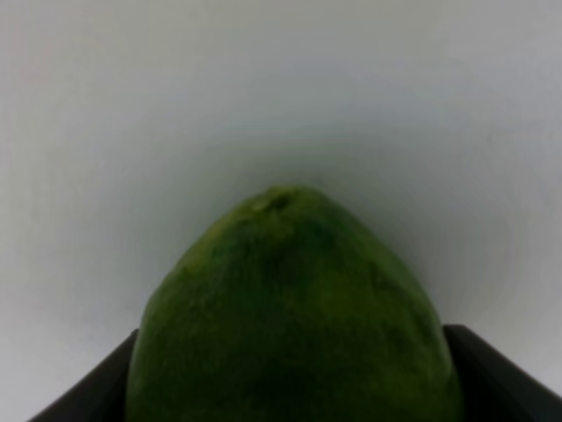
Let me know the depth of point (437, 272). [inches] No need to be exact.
5 inches.

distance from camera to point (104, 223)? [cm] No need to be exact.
Approximately 12 centimetres.

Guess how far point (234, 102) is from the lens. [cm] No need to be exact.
Roughly 11 centimetres.

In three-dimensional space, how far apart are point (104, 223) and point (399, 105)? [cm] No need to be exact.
Straight line: 7 centimetres.

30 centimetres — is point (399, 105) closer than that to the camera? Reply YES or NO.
YES.

